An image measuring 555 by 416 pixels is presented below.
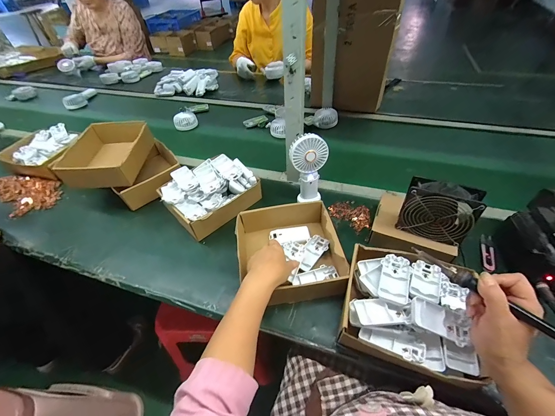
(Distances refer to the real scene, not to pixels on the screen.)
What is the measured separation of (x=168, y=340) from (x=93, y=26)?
200.4 centimetres

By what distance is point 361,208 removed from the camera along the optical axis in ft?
2.13

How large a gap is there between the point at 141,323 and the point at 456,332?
4.200 feet

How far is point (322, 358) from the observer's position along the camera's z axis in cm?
49.0

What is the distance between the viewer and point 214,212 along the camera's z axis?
1.934ft

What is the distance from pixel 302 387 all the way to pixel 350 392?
0.08m

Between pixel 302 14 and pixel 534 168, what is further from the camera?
pixel 534 168

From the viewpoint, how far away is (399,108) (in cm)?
120.6

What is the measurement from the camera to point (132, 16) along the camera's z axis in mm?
1612

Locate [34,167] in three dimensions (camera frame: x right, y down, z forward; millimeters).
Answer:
(-800, -132, 830)

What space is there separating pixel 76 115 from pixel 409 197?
1.44 m

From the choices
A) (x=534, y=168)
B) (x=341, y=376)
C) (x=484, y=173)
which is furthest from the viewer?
(x=484, y=173)

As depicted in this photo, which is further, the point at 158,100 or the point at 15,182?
the point at 158,100

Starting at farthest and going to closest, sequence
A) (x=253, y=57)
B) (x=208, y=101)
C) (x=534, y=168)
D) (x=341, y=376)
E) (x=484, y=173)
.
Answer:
1. (x=253, y=57)
2. (x=208, y=101)
3. (x=484, y=173)
4. (x=534, y=168)
5. (x=341, y=376)

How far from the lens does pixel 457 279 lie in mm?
357

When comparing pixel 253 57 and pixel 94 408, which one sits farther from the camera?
pixel 253 57

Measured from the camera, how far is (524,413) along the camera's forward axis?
305 mm

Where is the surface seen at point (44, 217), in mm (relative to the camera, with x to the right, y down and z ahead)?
(-662, 27, 716)

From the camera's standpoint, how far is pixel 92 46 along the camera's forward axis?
5.580 ft

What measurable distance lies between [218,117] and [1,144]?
0.87 m

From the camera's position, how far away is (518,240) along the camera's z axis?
0.51m

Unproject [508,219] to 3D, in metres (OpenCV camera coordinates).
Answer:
(0.486, 0.024, 0.529)

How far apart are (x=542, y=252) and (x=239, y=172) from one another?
631mm
